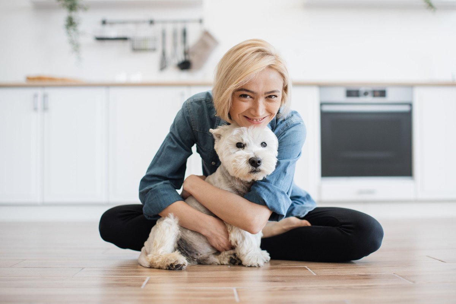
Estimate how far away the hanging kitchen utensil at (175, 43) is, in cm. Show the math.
Opposite edges: (176, 27), (174, 64)
True span: about 37.6 cm
Apparent span = sqrt((176 - 174)^2 + (64 - 27)^2) = 37 px
Focal length: about 370 px
Distance = focal length * true span / apparent span = 370 * 37.6 / 37 = 376.0 cm
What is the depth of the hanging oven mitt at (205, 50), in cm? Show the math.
Opposite edges: (213, 36), (190, 69)
True span: about 40.2 cm
Apparent span = sqrt((213 - 190)^2 + (69 - 36)^2) = 40 px
Distance = focal length * true span / apparent span = 370 * 40.2 / 40 = 371.9 cm
